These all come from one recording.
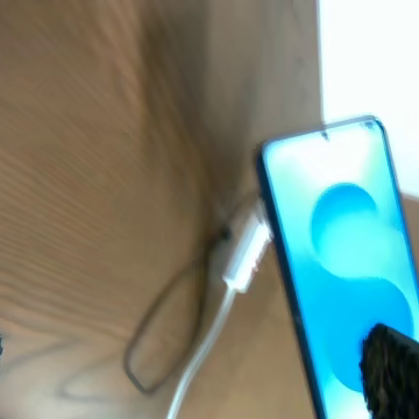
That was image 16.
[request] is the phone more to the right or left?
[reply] Right
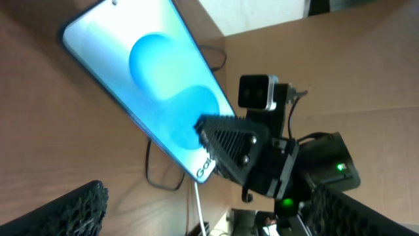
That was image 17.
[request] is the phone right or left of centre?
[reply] Left
